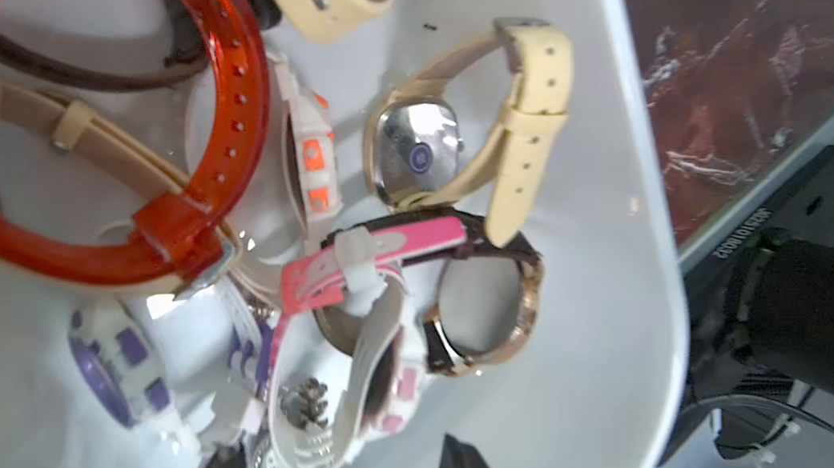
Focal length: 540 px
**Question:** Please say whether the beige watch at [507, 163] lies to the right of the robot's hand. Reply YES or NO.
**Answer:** YES

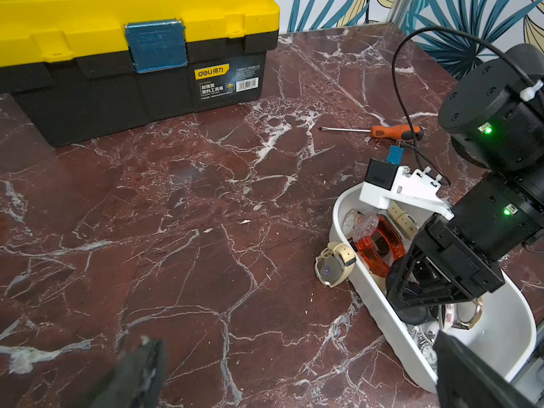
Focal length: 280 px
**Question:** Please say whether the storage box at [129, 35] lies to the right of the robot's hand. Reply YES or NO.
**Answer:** NO

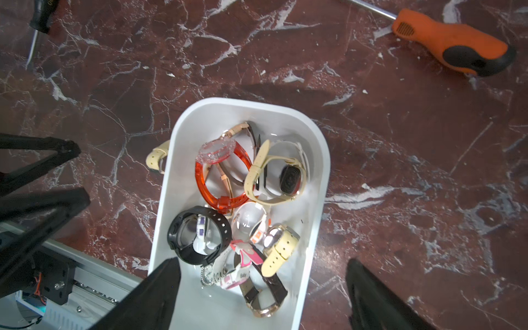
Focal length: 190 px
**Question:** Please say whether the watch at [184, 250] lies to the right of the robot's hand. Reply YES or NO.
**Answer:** NO

